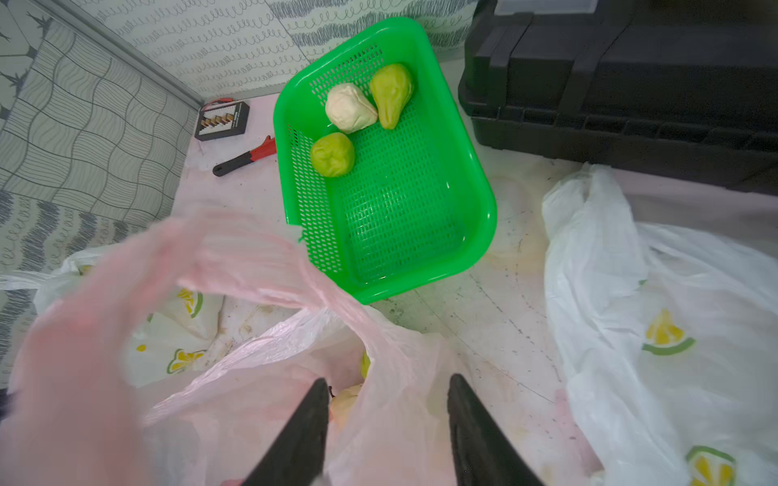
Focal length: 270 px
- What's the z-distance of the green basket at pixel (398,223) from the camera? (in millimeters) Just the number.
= 429
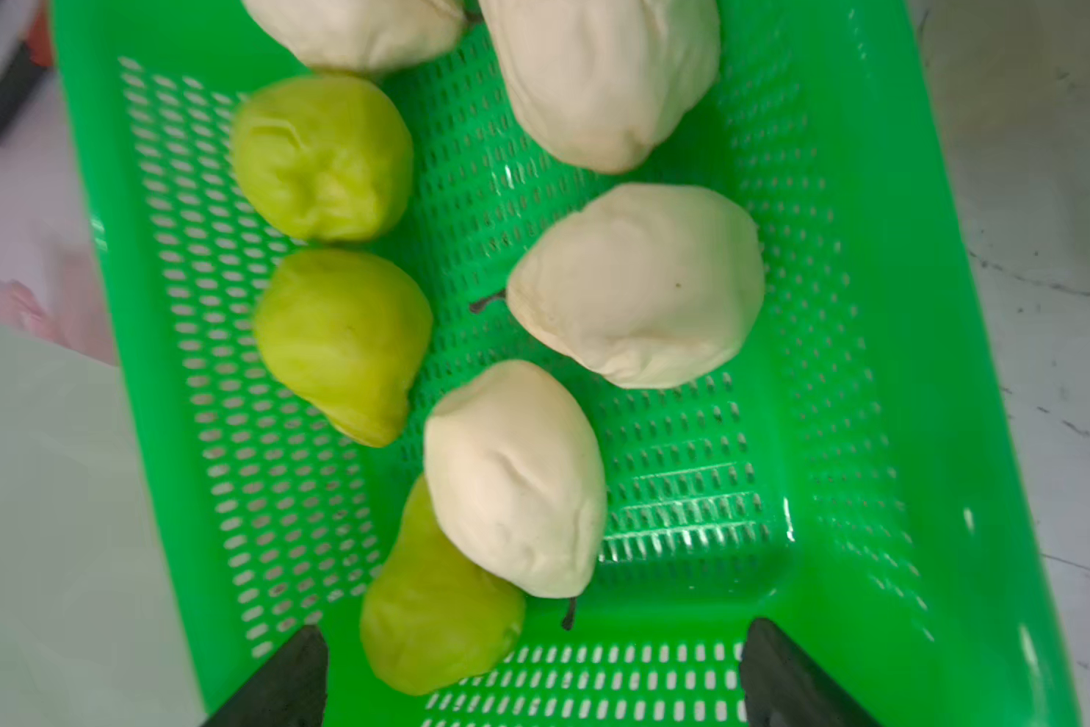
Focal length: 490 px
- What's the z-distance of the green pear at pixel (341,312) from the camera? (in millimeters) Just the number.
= 196
